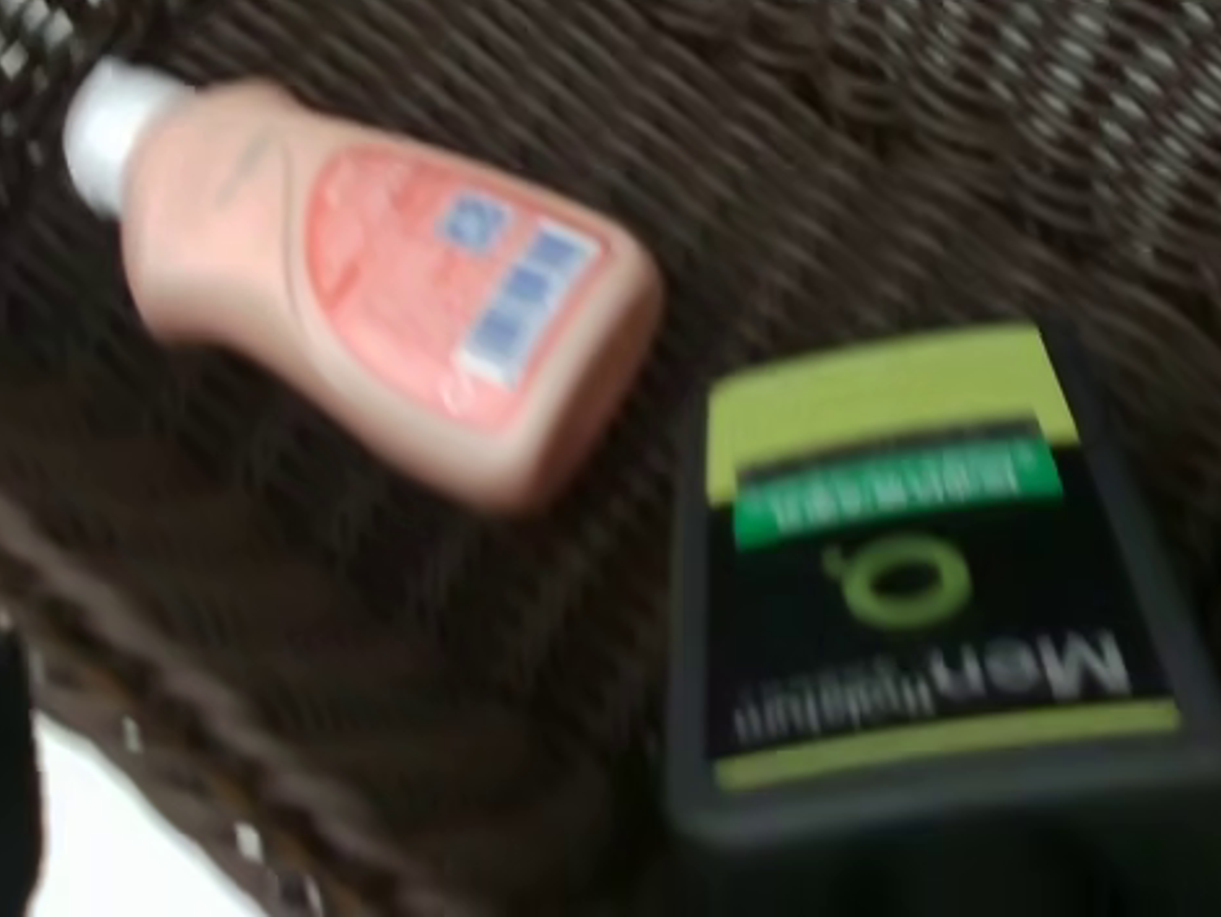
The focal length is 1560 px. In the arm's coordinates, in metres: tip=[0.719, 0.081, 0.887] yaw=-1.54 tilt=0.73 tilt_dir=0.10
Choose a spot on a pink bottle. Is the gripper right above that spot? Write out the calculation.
Pink bottle: at (377, 279)
Spot straight below the gripper: (685, 756)
Error right in the image ≈ -0.050 m
Error up in the image ≈ 0.078 m
Image right, in the arm's axes = (cos(yaw), sin(yaw)) = (cos(-1.54), sin(-1.54)) = (0.031, -1.000)
Image up, in the arm's axes = (-sin(yaw), cos(yaw)) = (1.000, 0.031)
Move = error right · image right + error up · image up = -0.050 · (0.031, -1.000) + 0.078 · (1.000, 0.031) = (0.076, 0.052) m
New position = tip + move = (0.719, 0.081) + (0.076, 0.052) = (0.795, 0.133) m
Length of the move = √(0.076² + 0.052²) = 0.092 m
Lined up (within 0.02 m)? 0.092 ≥ 0.02, so no
